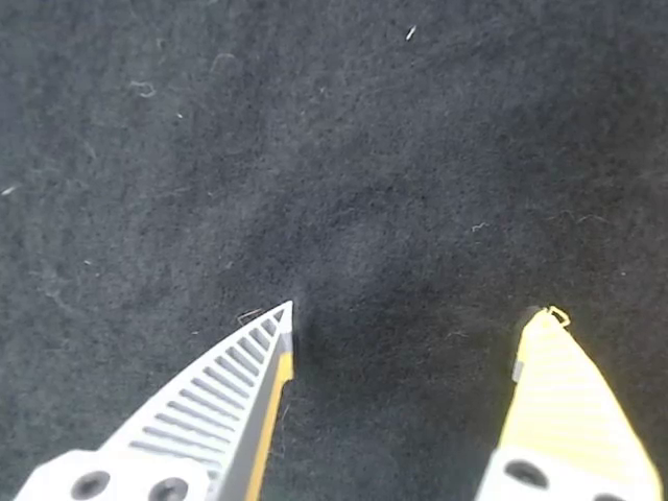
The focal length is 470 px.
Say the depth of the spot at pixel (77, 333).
The camera is 12.8 centimeters from the spot at pixel (77, 333).

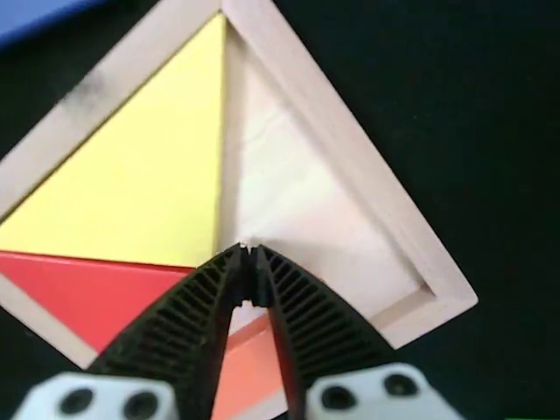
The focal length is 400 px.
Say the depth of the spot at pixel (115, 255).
The camera is 13.3 centimeters from the spot at pixel (115, 255).

